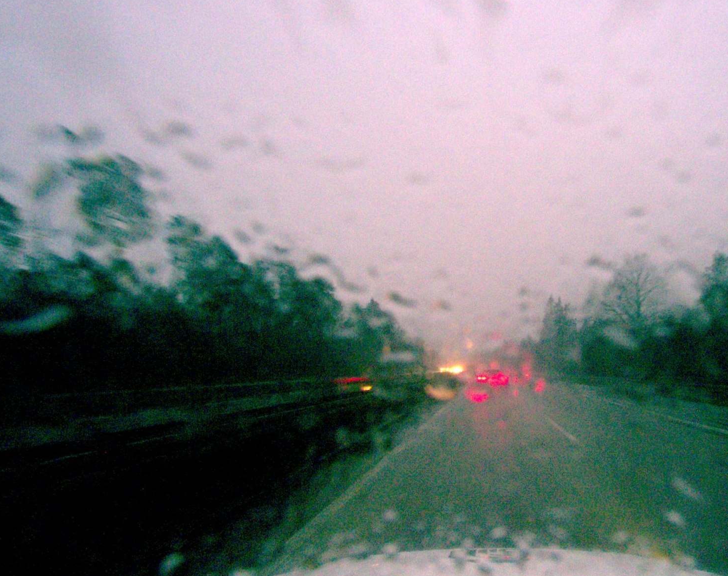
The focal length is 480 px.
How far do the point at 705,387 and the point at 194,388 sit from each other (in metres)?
17.9

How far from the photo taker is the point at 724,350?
1579 cm

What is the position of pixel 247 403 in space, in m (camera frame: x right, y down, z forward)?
(-1.87, 1.93, 8.52)

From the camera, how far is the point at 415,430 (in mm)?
11586

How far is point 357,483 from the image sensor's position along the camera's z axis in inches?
248

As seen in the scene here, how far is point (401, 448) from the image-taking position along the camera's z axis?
919 cm

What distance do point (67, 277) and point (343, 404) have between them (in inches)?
1419

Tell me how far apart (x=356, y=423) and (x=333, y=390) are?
5.68 feet

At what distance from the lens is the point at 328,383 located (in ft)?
38.6

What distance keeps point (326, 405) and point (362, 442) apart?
1319mm

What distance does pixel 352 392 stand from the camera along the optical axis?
14.6 metres

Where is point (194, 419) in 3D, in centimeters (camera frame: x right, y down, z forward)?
(-227, 183, 719)

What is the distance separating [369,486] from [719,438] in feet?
53.4

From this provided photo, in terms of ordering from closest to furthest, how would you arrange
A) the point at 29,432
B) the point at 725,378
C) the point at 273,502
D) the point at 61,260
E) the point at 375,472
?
1. the point at 29,432
2. the point at 273,502
3. the point at 375,472
4. the point at 725,378
5. the point at 61,260

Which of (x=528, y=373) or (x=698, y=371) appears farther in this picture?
(x=528, y=373)

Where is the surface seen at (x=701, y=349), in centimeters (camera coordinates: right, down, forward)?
(1306, 218, 1624)

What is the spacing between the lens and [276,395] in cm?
967

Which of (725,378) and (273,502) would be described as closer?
(273,502)

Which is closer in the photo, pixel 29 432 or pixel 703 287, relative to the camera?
pixel 29 432

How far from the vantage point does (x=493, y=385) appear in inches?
946

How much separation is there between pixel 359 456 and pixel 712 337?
1549 cm

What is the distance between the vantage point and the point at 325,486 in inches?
249

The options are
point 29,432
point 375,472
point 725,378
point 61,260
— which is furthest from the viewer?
point 61,260
